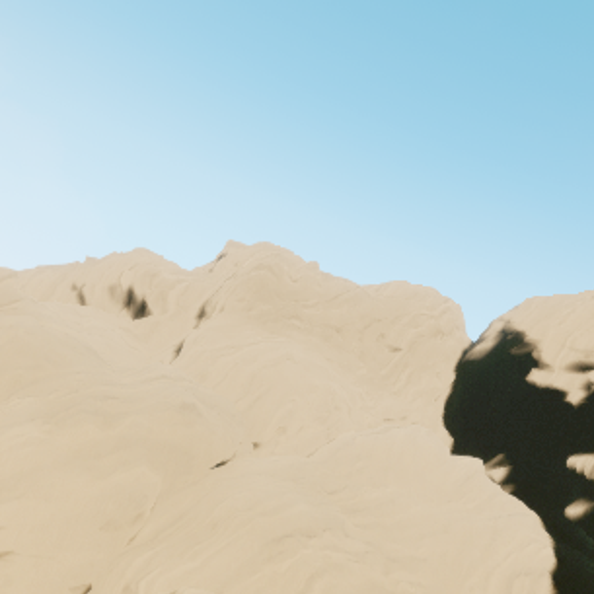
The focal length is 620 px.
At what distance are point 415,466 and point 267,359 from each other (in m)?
11.5

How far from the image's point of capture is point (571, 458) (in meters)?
35.7

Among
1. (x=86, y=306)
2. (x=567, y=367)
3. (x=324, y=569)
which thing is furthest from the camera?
(x=86, y=306)

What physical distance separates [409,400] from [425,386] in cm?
179

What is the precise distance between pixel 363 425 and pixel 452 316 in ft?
54.0

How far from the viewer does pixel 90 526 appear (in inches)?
1041

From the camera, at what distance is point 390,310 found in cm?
5349

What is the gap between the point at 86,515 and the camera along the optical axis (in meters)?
26.3

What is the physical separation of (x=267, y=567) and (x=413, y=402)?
25.1 metres

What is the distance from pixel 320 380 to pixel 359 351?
9.11 meters

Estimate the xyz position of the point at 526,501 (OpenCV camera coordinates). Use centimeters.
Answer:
(1489, 1329, 3834)

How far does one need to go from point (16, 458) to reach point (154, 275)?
25707 millimetres

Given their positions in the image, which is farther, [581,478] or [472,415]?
[472,415]

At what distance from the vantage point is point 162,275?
51.2 m

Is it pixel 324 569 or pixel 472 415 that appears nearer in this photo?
pixel 324 569

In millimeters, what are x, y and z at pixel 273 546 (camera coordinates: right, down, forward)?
(-728, 9967, 25538)

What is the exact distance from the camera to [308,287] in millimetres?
52167

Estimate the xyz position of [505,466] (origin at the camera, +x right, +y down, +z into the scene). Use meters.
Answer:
(14.80, 12.06, 42.19)

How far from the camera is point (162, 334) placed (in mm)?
48089

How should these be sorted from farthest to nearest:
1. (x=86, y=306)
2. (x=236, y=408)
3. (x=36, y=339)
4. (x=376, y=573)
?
(x=86, y=306), (x=236, y=408), (x=36, y=339), (x=376, y=573)

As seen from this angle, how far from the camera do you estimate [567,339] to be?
42315 millimetres

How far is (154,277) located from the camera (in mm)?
50989

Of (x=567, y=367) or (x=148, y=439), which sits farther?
(x=567, y=367)
